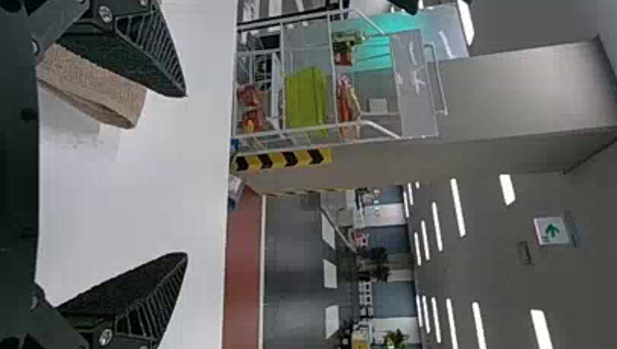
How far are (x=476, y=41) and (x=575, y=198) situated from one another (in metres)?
2.657

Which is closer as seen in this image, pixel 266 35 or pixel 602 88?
pixel 602 88

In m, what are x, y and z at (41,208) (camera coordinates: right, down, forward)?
(-0.208, 0.027, 0.259)

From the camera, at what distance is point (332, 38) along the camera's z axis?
6.235ft

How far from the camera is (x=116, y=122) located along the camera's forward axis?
0.324m

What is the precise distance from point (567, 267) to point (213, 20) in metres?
3.524

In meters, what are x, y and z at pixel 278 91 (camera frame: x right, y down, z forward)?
(-0.206, -0.578, 2.305)

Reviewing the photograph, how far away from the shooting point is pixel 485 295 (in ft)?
16.485

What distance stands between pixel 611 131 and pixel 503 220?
2342mm

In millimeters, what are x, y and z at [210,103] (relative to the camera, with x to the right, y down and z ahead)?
(-165, -119, 558)

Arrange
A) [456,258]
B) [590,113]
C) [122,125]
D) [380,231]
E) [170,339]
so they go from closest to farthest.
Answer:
[122,125] → [170,339] → [590,113] → [456,258] → [380,231]

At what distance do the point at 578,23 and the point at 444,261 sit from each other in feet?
19.661

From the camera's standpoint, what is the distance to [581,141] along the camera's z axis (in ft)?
7.217

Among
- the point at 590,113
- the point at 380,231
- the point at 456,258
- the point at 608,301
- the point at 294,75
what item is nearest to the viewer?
the point at 294,75

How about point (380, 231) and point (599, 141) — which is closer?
point (599, 141)

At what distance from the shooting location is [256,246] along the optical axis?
3056mm

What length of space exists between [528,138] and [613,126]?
18.77 inches

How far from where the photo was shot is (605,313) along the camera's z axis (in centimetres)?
245.0

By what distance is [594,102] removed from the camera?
6.785 ft

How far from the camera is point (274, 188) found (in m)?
3.073

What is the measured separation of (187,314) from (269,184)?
2519mm

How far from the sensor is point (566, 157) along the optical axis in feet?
7.985

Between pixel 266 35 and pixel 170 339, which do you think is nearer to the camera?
pixel 170 339
